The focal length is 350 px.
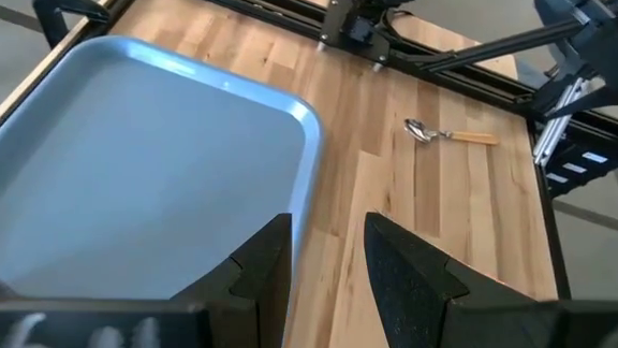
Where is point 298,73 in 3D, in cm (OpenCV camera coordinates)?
(-1.7, -16.4, 56.5)

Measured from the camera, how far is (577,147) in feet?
2.300

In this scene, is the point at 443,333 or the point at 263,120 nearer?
the point at 443,333

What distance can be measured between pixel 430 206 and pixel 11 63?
168.8 centimetres

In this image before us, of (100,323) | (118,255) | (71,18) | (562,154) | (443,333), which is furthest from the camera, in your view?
(562,154)

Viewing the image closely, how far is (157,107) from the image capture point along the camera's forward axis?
45.9 centimetres

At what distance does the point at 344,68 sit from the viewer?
1.977 feet

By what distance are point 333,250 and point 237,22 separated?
1.359ft

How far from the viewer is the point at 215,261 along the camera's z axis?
1.274ft

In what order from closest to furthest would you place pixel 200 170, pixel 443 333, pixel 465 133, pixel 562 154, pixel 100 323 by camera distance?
pixel 100 323 → pixel 443 333 → pixel 200 170 → pixel 465 133 → pixel 562 154

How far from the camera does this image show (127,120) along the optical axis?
1.438ft

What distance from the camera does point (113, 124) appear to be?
1.411 ft

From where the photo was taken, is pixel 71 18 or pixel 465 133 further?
pixel 465 133

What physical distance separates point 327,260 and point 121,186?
0.259m

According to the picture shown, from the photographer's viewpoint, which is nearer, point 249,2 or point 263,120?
point 263,120

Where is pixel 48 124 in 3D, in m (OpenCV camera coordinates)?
(-0.311, -0.060, 0.403)

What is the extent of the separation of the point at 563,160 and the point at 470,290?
0.837 m

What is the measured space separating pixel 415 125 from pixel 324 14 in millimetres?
261

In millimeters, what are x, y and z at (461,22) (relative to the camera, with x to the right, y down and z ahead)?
(1067, -1062, 2424)

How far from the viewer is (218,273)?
2.60 inches

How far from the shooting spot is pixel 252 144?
47.5 cm

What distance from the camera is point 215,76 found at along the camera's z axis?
0.495 metres
